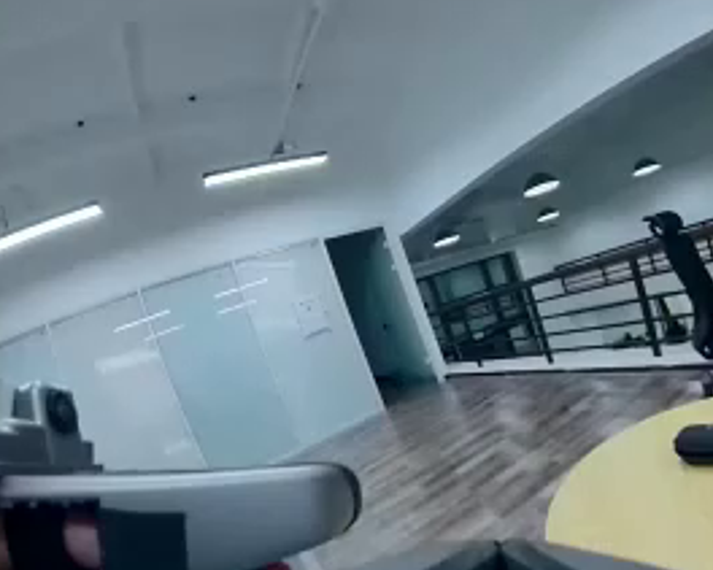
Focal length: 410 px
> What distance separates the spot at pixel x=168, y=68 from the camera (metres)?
3.503 m.
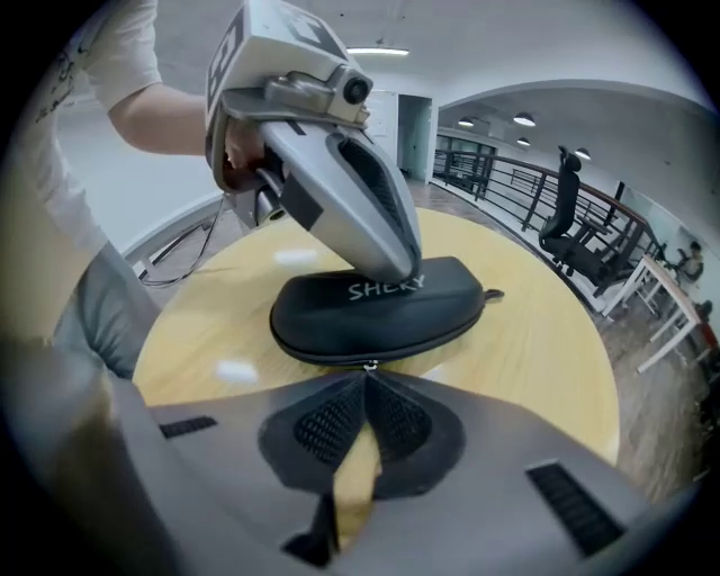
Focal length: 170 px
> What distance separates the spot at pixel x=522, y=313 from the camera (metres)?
0.146 m.
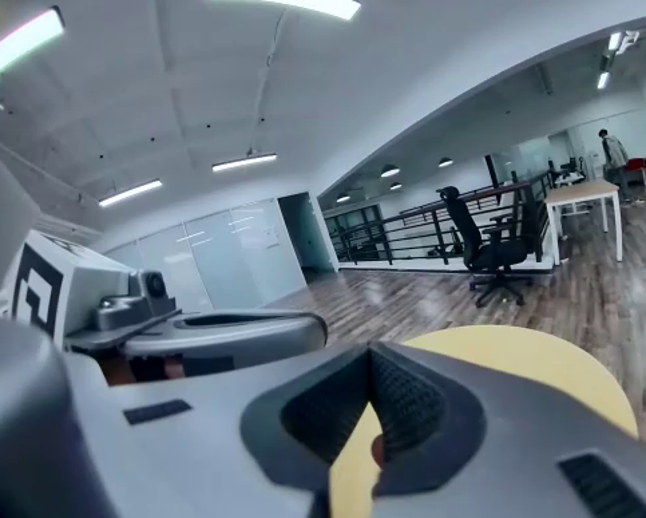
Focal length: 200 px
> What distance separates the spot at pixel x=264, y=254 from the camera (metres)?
4.716 m.
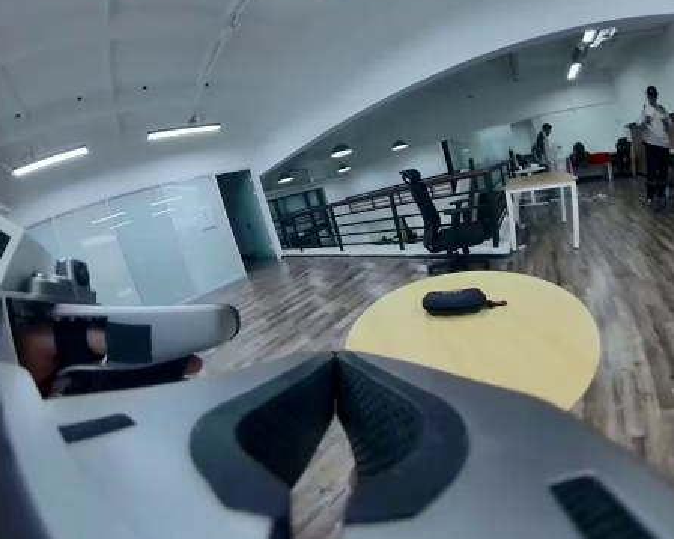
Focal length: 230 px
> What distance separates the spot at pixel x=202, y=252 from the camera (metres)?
4.150 m.
